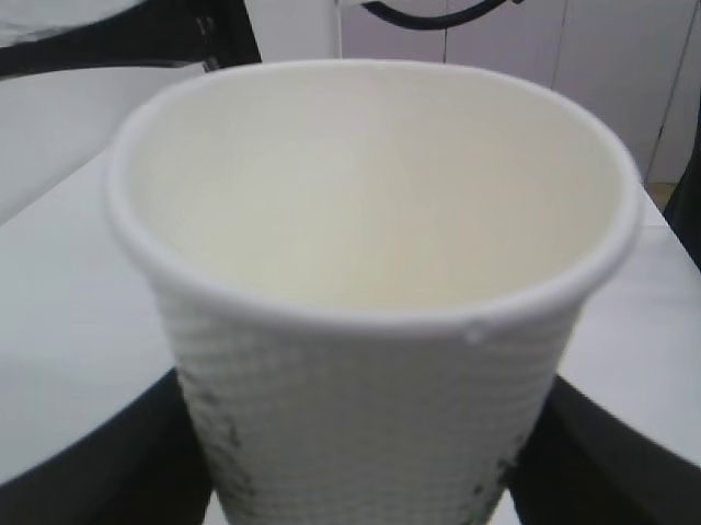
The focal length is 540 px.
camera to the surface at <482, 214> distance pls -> ~10.6 cm
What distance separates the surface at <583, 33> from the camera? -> ~135.4 cm
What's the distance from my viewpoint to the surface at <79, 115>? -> ~63.3 cm
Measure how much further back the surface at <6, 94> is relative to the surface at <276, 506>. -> ~44.0 cm
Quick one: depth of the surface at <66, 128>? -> ~61.4 cm
